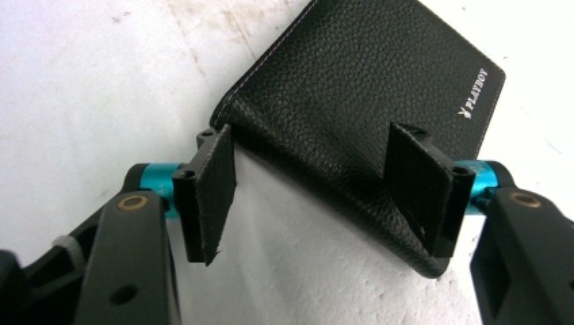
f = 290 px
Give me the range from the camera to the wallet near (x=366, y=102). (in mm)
111 mm
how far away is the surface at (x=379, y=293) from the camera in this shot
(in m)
0.105 m
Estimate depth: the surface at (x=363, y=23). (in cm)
12.3 cm
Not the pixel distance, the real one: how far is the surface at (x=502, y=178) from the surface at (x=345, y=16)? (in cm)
8.5 cm
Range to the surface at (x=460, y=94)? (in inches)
5.0 in
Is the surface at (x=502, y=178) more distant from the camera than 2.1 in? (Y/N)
Y
